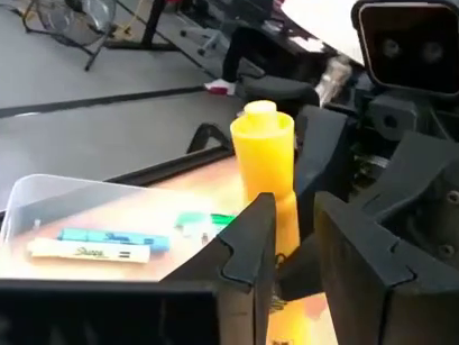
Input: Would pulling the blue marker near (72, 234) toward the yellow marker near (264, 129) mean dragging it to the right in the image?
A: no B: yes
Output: B
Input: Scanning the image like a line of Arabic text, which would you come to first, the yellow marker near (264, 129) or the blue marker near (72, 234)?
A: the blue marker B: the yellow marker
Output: B
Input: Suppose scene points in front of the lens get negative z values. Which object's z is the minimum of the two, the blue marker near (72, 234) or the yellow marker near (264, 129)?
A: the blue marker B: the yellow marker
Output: A
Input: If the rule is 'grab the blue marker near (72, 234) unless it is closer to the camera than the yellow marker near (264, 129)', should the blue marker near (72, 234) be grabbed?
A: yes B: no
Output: A
